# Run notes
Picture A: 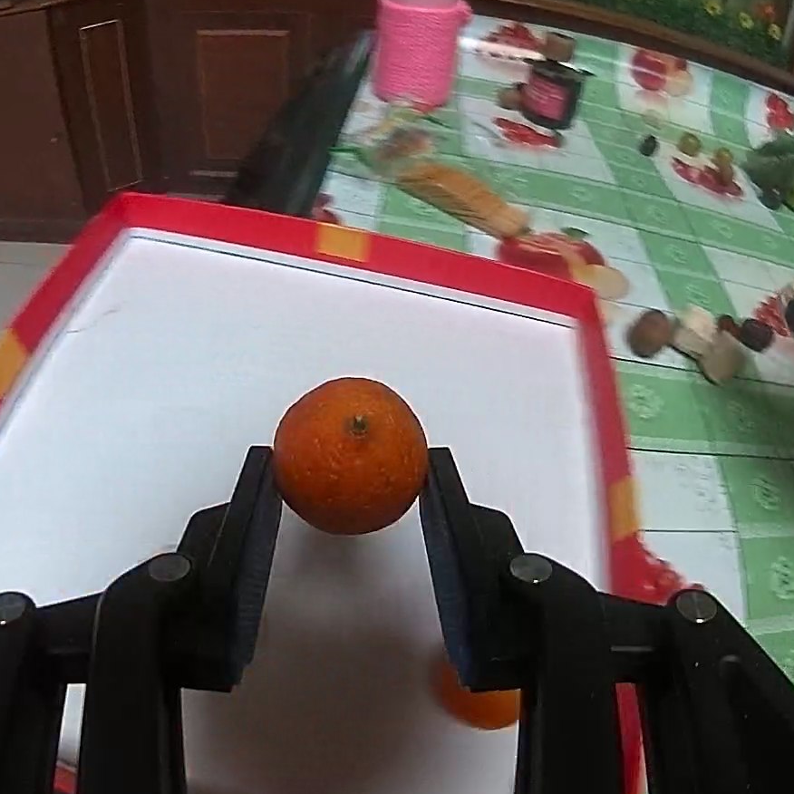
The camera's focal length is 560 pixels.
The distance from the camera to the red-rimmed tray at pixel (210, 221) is 28.8 cm.
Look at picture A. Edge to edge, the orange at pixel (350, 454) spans 3.2 cm.
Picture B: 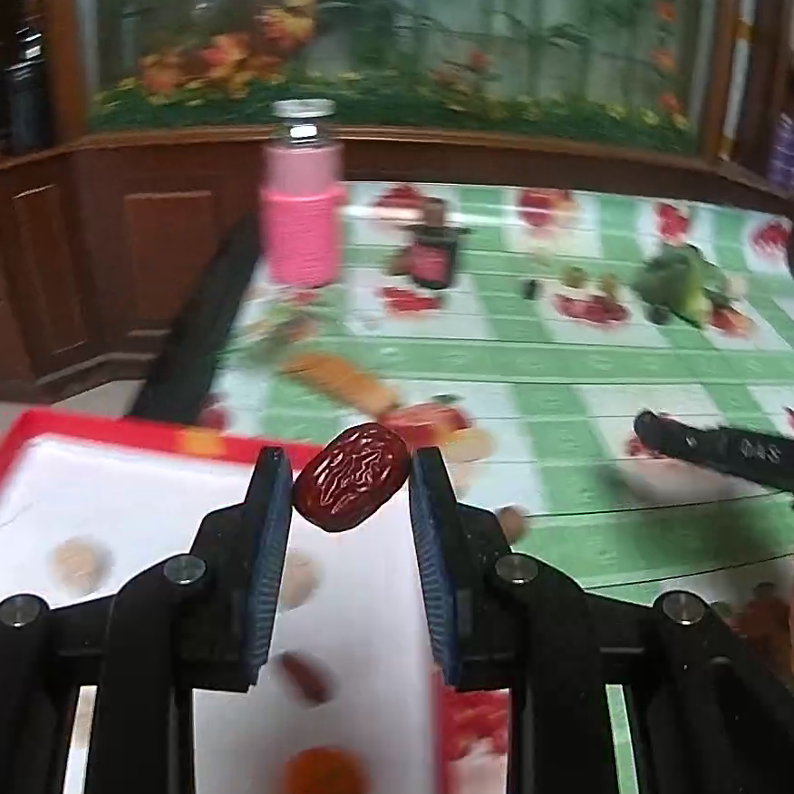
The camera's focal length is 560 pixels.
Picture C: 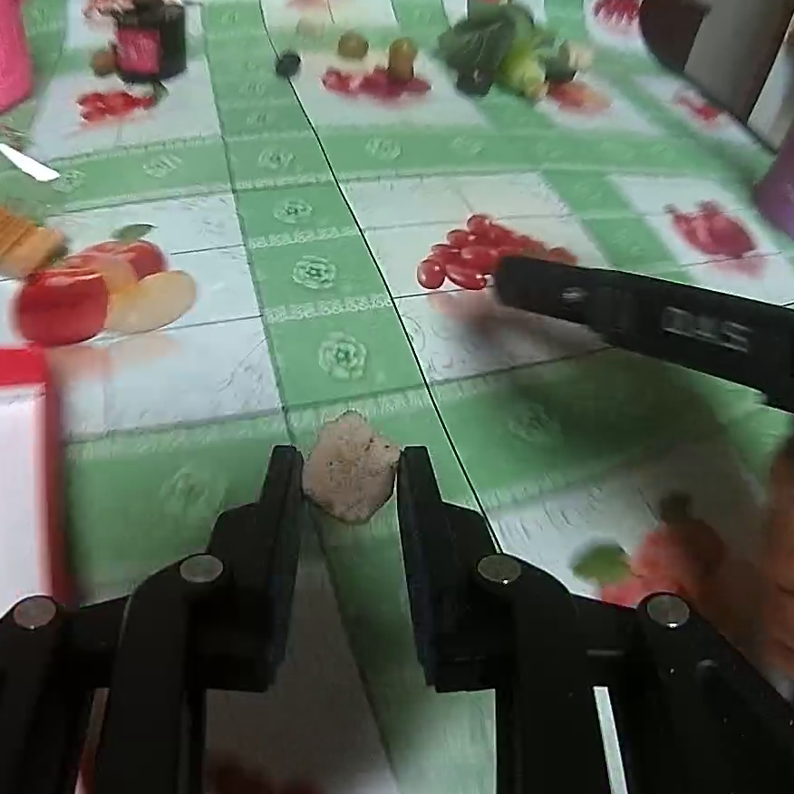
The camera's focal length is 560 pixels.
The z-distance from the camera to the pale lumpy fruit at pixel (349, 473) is 12.8 cm.
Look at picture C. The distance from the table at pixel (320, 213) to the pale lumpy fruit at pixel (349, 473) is 18.8 cm.
